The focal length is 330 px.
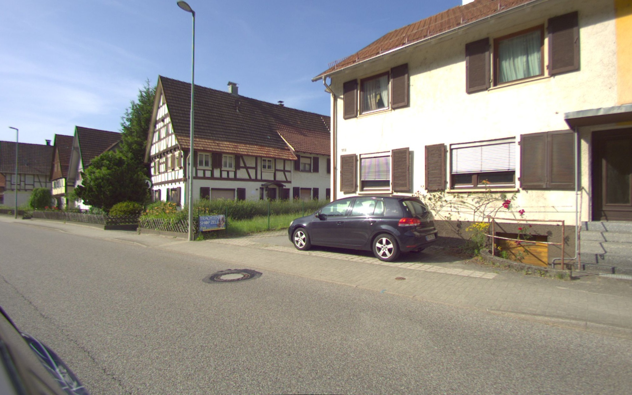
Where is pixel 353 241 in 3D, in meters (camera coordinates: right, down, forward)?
(1.01, 1.04, 7.81)

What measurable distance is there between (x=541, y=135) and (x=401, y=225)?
3932 millimetres

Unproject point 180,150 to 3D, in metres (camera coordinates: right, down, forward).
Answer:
(-8.04, -2.72, 20.22)

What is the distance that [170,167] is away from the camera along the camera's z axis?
23327 mm

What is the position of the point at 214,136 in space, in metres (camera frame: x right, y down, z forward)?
(-6.86, -4.17, 23.29)

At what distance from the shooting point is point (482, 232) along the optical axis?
26.6 feet

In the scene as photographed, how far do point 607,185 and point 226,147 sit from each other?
2038cm

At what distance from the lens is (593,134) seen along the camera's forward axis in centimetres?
707

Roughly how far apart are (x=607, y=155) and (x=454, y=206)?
331 cm

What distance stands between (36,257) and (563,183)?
13.7 metres

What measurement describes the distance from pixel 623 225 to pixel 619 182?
3.25 feet

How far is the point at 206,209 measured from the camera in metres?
16.2

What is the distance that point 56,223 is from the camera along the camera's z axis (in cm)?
2256

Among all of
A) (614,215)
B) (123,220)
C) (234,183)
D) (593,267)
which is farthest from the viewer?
(234,183)

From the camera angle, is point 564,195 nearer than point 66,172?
Yes

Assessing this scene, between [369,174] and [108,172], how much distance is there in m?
17.2

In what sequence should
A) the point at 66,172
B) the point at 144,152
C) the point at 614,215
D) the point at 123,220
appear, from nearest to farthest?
1. the point at 614,215
2. the point at 123,220
3. the point at 144,152
4. the point at 66,172

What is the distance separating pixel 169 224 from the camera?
42.0 feet

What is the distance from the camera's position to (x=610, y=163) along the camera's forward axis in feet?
23.0

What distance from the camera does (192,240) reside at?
38.0 feet

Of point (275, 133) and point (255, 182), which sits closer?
point (255, 182)

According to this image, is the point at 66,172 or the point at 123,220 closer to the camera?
the point at 123,220

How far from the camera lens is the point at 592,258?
20.6 feet
